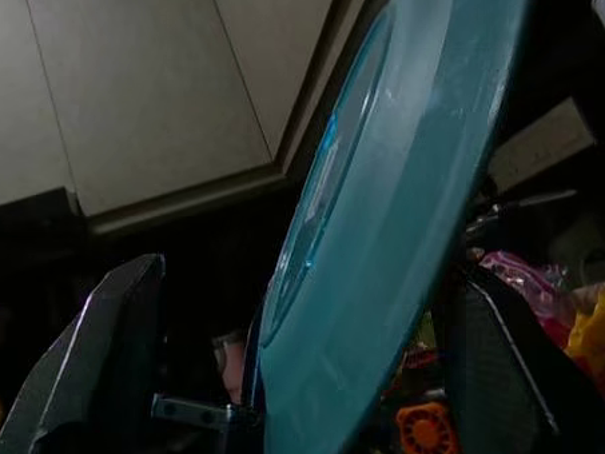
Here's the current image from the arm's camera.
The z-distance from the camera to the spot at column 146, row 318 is 9 centimetres.
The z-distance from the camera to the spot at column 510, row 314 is 8 centimetres.
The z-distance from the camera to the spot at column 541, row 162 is 101 centimetres.
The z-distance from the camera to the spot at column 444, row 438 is 59 centimetres.
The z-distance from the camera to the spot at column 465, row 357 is 9 centimetres.
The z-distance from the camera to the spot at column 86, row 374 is 7 centimetres.
